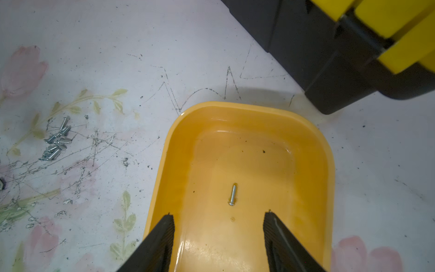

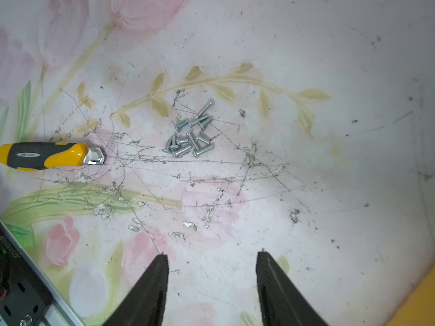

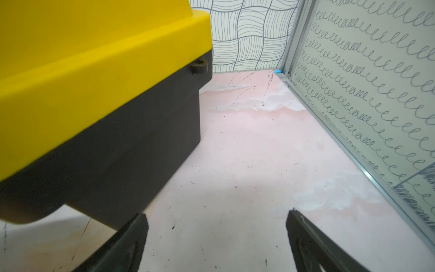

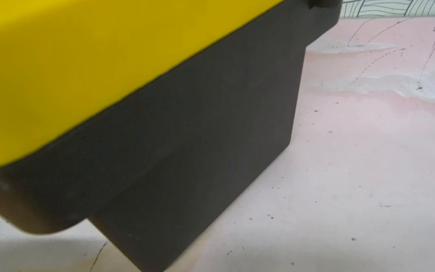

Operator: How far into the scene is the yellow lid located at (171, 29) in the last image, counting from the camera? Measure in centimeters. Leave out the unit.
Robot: 7.9
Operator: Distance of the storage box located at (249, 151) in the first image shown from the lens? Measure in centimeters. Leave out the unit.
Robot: 21.3
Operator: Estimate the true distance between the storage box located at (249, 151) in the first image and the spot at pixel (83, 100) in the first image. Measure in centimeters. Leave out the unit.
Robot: 30.1
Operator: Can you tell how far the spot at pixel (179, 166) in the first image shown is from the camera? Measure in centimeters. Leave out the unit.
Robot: 19.5
